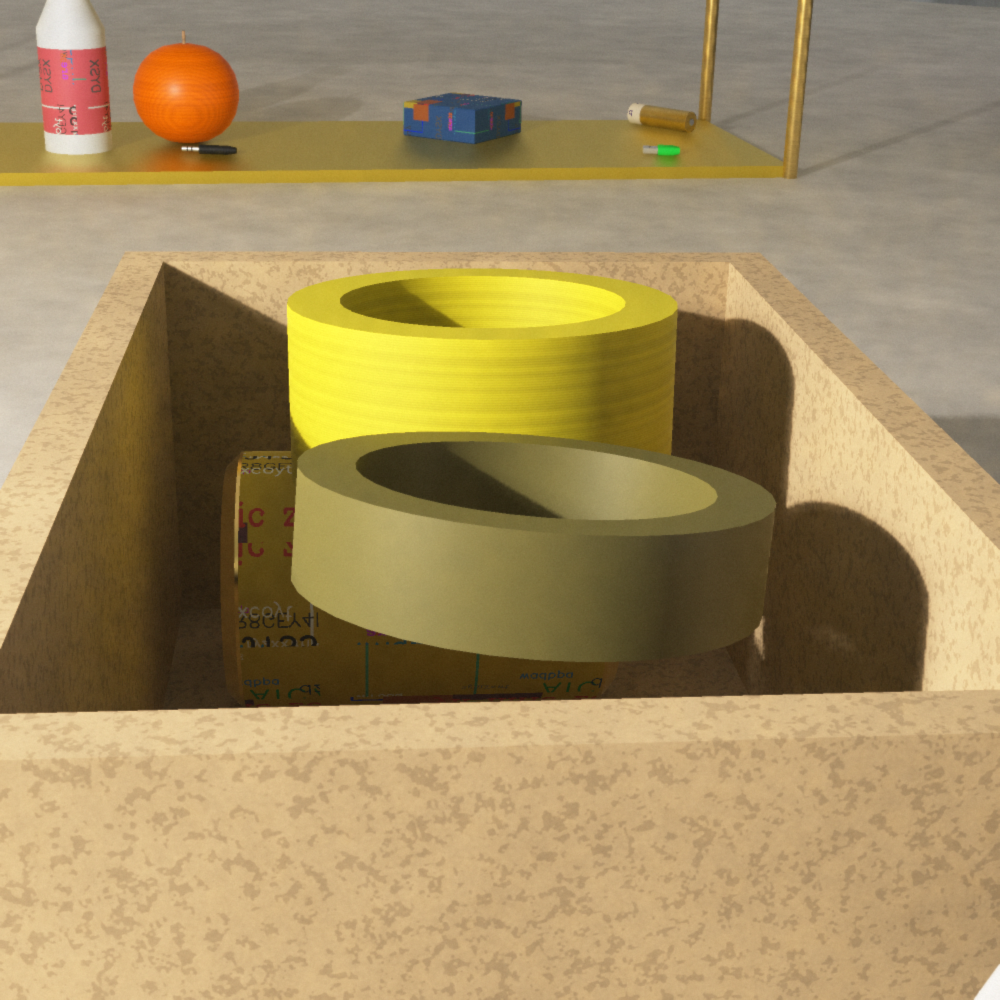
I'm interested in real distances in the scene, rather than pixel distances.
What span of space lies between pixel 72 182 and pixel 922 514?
97.0cm

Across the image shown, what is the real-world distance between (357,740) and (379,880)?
22 mm

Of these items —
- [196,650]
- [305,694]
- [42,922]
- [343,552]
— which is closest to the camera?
[42,922]

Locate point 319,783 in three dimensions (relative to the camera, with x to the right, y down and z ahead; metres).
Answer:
(-0.026, 0.040, 0.227)

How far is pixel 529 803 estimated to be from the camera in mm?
232

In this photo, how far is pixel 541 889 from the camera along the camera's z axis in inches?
9.35

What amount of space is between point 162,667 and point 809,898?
0.270 m

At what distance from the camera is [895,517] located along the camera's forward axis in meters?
0.353

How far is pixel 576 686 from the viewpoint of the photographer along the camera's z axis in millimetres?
454

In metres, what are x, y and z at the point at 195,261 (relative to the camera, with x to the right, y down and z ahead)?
(-0.092, -0.072, 0.486)

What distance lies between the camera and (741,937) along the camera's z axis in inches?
9.61

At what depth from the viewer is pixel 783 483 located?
1.453 ft

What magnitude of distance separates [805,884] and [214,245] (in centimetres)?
84.0

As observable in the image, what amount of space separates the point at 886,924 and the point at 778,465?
0.709 feet

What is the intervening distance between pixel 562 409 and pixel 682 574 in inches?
3.85

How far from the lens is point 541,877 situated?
0.776 ft

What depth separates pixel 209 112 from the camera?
1273mm

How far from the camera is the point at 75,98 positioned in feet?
4.052

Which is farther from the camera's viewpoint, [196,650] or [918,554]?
[196,650]

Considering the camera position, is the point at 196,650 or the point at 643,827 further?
the point at 196,650

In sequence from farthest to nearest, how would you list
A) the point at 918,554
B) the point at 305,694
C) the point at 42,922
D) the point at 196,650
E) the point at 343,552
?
the point at 196,650, the point at 305,694, the point at 918,554, the point at 343,552, the point at 42,922

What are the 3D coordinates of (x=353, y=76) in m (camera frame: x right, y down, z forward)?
(-0.163, -0.470, 1.782)
